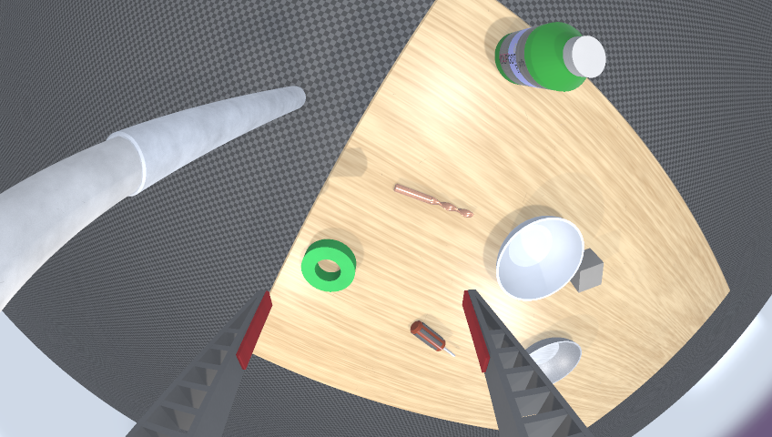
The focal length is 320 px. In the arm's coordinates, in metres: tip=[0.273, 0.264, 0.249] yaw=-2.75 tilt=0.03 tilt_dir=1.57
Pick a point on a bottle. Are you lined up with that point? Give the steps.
Bottle: at (549, 56)
Where the gripper would land: (378, 159)
Offset right in the image: about 0.129 m
Offset up in the image: about 0.111 m
Image right, in the arm's axes = (cos(yaw), sin(yaw)) = (cos(-2.75), sin(-2.75)) = (-0.924, -0.382)
Image up, in the arm's axes = (-sin(yaw), cos(yaw)) = (0.382, -0.924)
Move = offset right * image right + offset up * image up = 0.129 * (-0.924, -0.382) + 0.111 * (0.382, -0.924) = (-0.077, -0.152) m
Goal = tip + move = (0.273, 0.264) + (-0.077, -0.152) = (0.196, 0.112) m
Length of the move = sqrt((-0.077)^2 + (-0.152)^2) = 0.170 m
Lined up (within 0.02 m)? 0.170 >= 0.02, so no
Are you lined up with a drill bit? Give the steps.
Drill bit: at (431, 200)
Where the gripper would land: (378, 159)
Offset right in the image: about 0.057 m
Offset up in the image: about -0.044 m
Image right, in the arm's axes = (cos(yaw), sin(yaw)) = (cos(-2.75), sin(-2.75)) = (-0.924, -0.382)
Image up, in the arm's axes = (-sin(yaw), cos(yaw)) = (0.382, -0.924)
Move = offset right * image right + offset up * image up = 0.057 * (-0.924, -0.382) + (-0.044) * (0.382, -0.924) = (-0.069, 0.019) m
Goal = tip + move = (0.273, 0.264) + (-0.069, 0.019) = (0.204, 0.283) m
Length of the move = sqrt((-0.069)^2 + 0.019^2) = 0.072 m
Lined up (within 0.02 m)? 0.072 >= 0.02, so no
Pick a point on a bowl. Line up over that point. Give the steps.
Bowl: at (539, 258)
Where the gripper would land: (378, 159)
Offset right in the image: about 0.207 m
Offset up in the image: about -0.128 m
Image right, in the arm's axes = (cos(yaw), sin(yaw)) = (cos(-2.75), sin(-2.75)) = (-0.924, -0.382)
Image up, in the arm's axes = (-sin(yaw), cos(yaw)) = (0.382, -0.924)
Move = offset right * image right + offset up * image up = 0.207 * (-0.924, -0.382) + (-0.128) * (0.382, -0.924) = (-0.240, 0.039) m
Goal = tip + move = (0.273, 0.264) + (-0.240, 0.039) = (0.033, 0.303) m
Length of the move = sqrt((-0.240)^2 + 0.039^2) = 0.243 m
Lined up before moving (within 0.02 m)? 0.243 >= 0.02, so no
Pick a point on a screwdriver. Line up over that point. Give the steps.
Screwdriver: at (429, 336)
Where the gripper would land: (378, 159)
Offset right in the image: about 0.065 m
Offset up in the image: about -0.242 m
Image right, in the arm's axes = (cos(yaw), sin(yaw)) = (cos(-2.75), sin(-2.75)) = (-0.924, -0.382)
Image up, in the arm's axes = (-sin(yaw), cos(yaw)) = (0.382, -0.924)
Move = offset right * image right + offset up * image up = 0.065 * (-0.924, -0.382) + (-0.242) * (0.382, -0.924) = (-0.153, 0.199) m
Goal = tip + move = (0.273, 0.264) + (-0.153, 0.199) = (0.120, 0.463) m
Length of the move = sqrt((-0.153)^2 + 0.199^2) = 0.251 m
Lined up before moving (within 0.02 m)? 0.251 >= 0.02, so no
